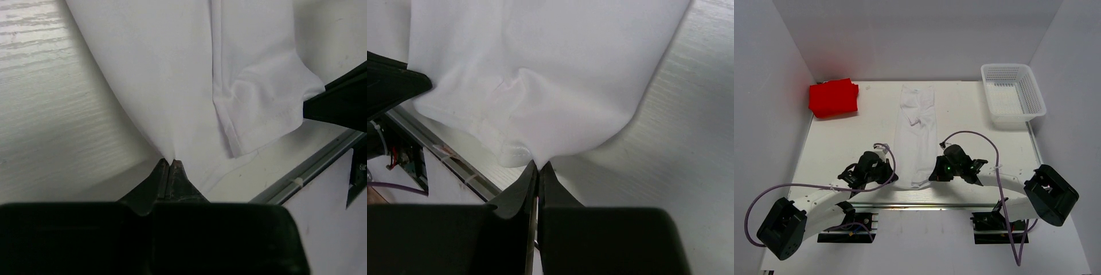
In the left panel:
[request] The white t-shirt at (172, 69): how far in front of the fingers, along the direction the hand points (centimetres)?
[reply] Roughly 6 centimetres
